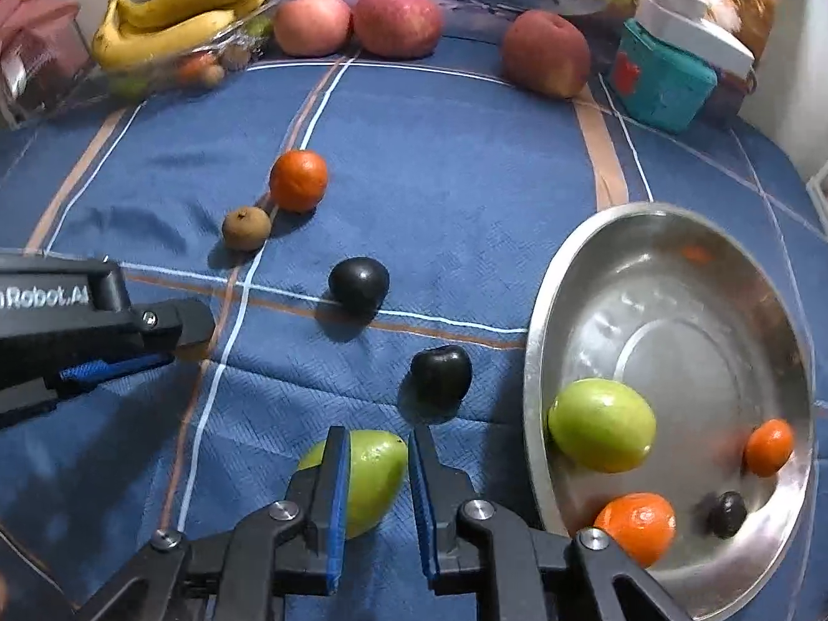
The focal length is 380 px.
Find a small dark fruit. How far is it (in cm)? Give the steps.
Pixel: (440, 371)
Edges: (436, 348), (449, 408)
Size in pixels = √((449 - 436)² + (408 - 348)²) = 61 px
Real size ≈ 2.7 cm
Depth = focal length · real size / size in pixels = 380 · 2.7 / 61 = 16.8 cm
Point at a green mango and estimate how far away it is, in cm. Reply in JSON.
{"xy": [600, 422], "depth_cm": 13.0}
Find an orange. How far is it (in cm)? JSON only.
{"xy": [298, 177], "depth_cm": 18.6}
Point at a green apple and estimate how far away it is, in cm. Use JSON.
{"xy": [378, 456], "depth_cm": 11.9}
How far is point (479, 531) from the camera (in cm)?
7.3
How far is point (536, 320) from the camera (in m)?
0.147
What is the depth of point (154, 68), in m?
0.239
